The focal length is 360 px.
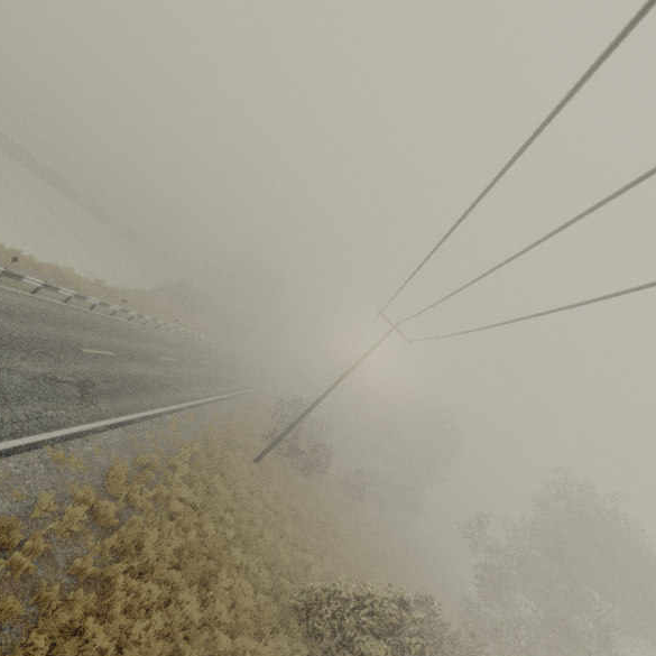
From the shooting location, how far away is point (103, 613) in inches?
302

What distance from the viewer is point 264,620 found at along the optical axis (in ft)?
34.6

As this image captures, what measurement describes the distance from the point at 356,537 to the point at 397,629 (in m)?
14.9

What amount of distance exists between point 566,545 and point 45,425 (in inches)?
1035

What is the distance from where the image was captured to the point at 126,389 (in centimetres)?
1556

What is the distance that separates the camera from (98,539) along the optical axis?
8.77 meters

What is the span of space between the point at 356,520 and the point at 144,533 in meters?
22.5

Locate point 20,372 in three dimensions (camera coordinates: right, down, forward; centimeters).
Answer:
(-919, 134, 1091)

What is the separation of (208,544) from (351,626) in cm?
526

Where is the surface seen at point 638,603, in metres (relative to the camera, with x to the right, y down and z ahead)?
(17.69, 15.72, 20.35)

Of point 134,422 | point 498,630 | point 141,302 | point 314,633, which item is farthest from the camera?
point 141,302

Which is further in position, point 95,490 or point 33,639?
point 95,490

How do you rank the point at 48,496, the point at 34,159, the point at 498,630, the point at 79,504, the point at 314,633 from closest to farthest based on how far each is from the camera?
the point at 48,496 < the point at 79,504 < the point at 314,633 < the point at 498,630 < the point at 34,159

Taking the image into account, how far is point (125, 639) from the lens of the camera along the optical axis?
24.1ft

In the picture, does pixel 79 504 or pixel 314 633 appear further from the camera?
pixel 314 633

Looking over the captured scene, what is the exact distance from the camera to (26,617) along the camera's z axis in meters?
6.40

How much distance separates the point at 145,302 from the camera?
3177 centimetres
